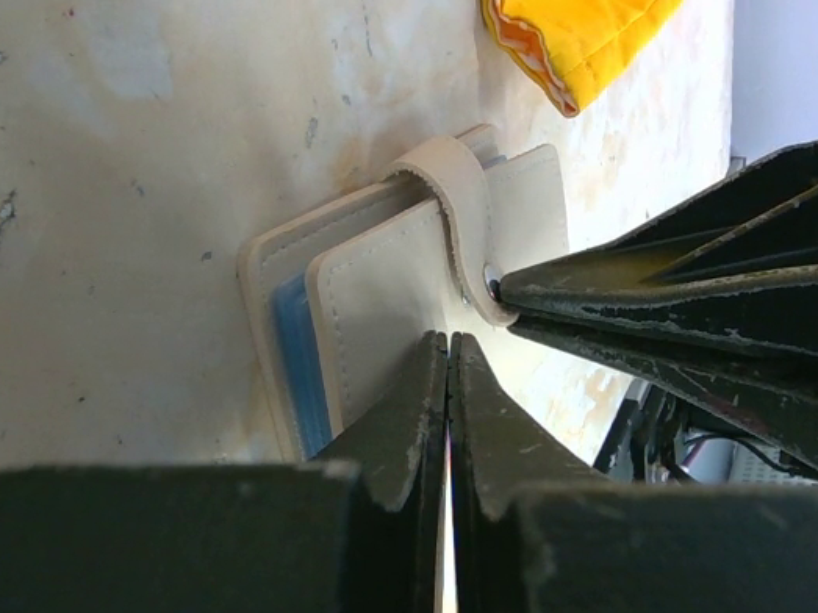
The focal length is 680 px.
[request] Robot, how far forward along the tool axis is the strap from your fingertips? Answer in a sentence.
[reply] I'd say 0.034 meters.
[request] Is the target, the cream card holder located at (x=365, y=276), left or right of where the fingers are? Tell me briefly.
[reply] Confirmed: left.
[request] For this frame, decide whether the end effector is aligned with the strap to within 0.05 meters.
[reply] Yes
